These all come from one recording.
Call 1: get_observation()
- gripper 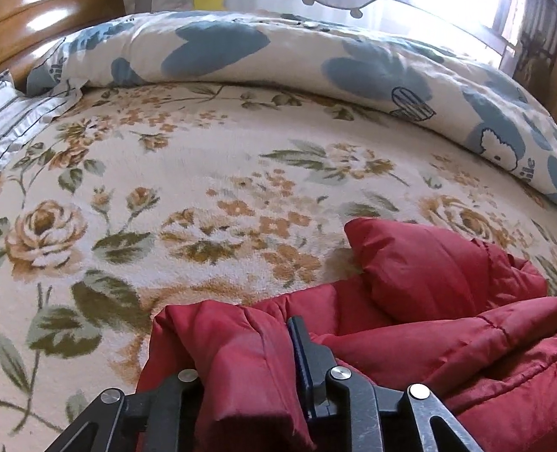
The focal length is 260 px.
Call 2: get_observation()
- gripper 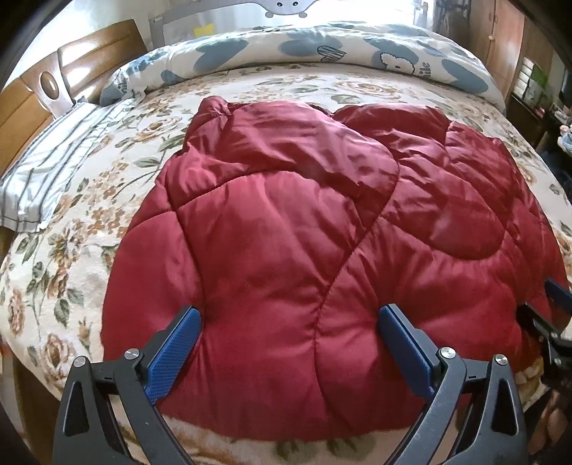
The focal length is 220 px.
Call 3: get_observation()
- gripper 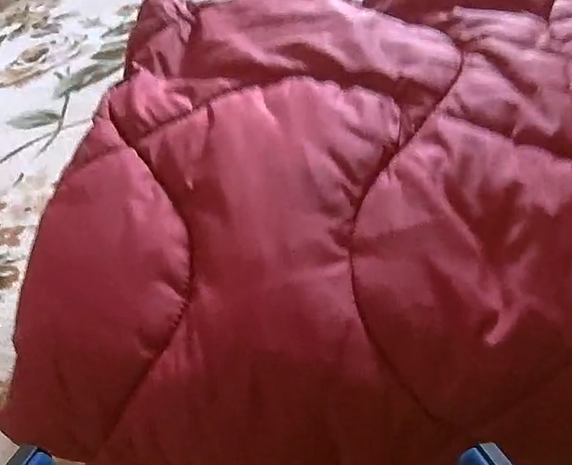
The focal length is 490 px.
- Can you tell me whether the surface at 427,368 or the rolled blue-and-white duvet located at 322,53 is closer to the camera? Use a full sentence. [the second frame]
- In the depth comparison of the surface at 427,368 and the rolled blue-and-white duvet located at 322,53, the closer one is the surface at 427,368.
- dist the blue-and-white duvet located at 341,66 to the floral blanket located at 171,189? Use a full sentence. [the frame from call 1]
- Between the blue-and-white duvet located at 341,66 and the floral blanket located at 171,189, the distance is 40.9 cm.
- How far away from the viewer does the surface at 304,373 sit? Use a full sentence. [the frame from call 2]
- The image puts the surface at 304,373 at a depth of 9.2 cm.
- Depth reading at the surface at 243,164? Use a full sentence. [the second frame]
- The surface at 243,164 lies at roughly 15.4 cm from the camera.
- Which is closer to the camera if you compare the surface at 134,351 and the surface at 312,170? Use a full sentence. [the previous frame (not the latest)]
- Between the surface at 134,351 and the surface at 312,170, the one that comes first in depth is the surface at 134,351.
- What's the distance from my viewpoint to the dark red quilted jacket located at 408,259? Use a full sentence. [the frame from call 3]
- The scene depth at the dark red quilted jacket located at 408,259 is 17.9 cm.
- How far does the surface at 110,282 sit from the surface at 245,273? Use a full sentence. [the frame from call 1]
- The surface at 245,273 and the surface at 110,282 are 11.0 cm apart.
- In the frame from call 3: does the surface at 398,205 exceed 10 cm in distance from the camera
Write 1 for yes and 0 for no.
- 1
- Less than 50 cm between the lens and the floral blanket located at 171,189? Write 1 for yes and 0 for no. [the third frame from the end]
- 1
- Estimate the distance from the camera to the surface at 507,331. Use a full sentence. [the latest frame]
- The estimated depth of the surface at 507,331 from the camera is 16.1 cm.
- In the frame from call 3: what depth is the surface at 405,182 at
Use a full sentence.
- The surface at 405,182 sits 20.0 cm from the camera.
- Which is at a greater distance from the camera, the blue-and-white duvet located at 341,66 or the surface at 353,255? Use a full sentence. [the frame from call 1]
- Between the surface at 353,255 and the blue-and-white duvet located at 341,66, the one that lies farther from the camera is the blue-and-white duvet located at 341,66.
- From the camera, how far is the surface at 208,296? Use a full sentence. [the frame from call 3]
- The camera is separated from the surface at 208,296 by 18.8 cm.
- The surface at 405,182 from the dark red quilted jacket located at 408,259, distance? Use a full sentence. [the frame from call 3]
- From the surface at 405,182 to the dark red quilted jacket located at 408,259 it is 3.7 cm.
